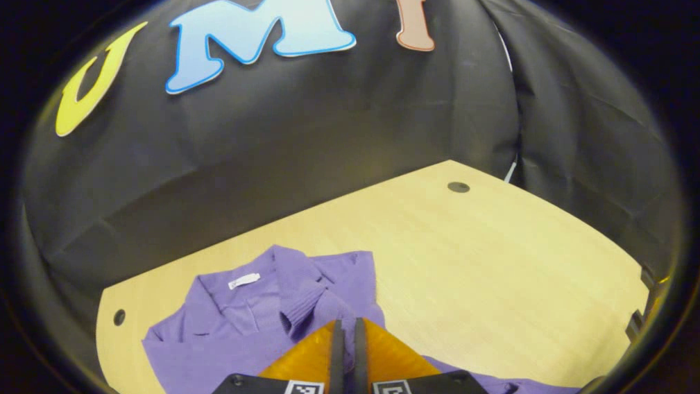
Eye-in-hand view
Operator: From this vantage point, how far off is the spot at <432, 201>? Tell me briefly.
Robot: The spot at <432, 201> is at a depth of 47.6 cm.
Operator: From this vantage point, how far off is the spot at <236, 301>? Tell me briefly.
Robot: The spot at <236, 301> is at a depth of 27.5 cm.
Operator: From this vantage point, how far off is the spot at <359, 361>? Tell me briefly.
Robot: The spot at <359, 361> is at a depth of 7.7 cm.
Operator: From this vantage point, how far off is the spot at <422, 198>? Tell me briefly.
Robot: The spot at <422, 198> is at a depth of 49.4 cm.
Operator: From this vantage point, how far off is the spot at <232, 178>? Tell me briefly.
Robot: The spot at <232, 178> is at a depth of 41.6 cm.
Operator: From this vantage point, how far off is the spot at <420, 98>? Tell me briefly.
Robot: The spot at <420, 98> is at a depth of 54.3 cm.
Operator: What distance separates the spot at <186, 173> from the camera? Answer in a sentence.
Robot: From the viewpoint of this photo, the spot at <186, 173> is 36.5 cm away.
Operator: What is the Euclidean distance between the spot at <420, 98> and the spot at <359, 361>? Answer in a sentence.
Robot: A straight line from the spot at <420, 98> to the spot at <359, 361> would be 64.6 cm long.
